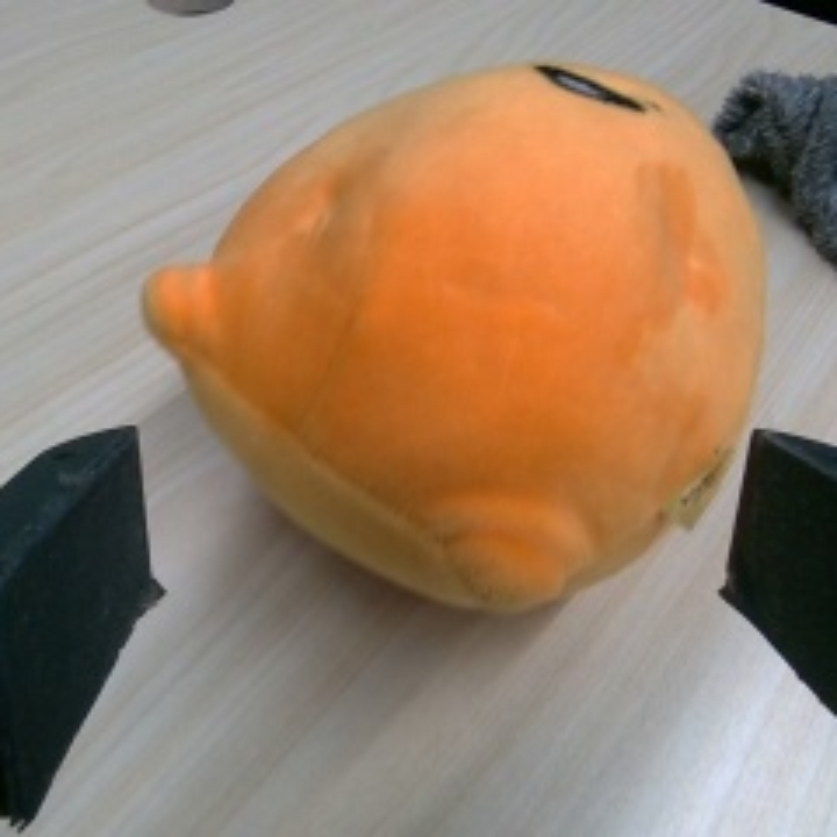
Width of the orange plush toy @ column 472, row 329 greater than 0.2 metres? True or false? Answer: False.
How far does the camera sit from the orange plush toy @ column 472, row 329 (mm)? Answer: 133 millimetres.
